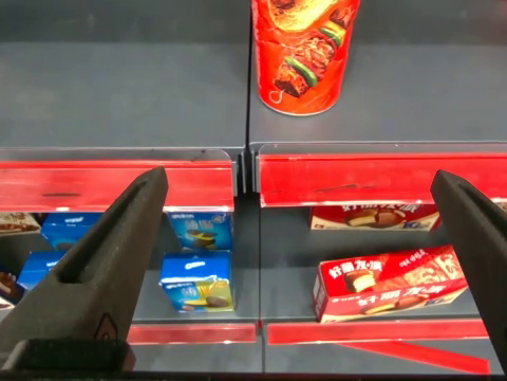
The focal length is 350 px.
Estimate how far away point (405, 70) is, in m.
0.299
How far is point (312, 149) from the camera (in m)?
0.251
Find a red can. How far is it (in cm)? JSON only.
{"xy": [300, 53], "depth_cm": 22.5}
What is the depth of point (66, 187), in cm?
24.8
